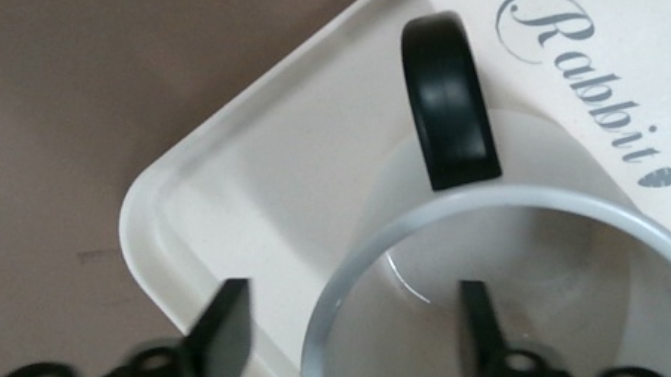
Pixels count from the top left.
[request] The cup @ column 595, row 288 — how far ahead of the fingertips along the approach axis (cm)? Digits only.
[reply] 3.3
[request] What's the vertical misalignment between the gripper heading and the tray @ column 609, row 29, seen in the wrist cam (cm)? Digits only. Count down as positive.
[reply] -8.6
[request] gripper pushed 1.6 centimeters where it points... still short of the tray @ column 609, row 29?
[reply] Yes.
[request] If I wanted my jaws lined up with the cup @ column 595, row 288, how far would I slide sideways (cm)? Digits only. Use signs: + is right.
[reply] +8.1
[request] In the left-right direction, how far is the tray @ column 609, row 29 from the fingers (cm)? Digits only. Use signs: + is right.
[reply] +8.2
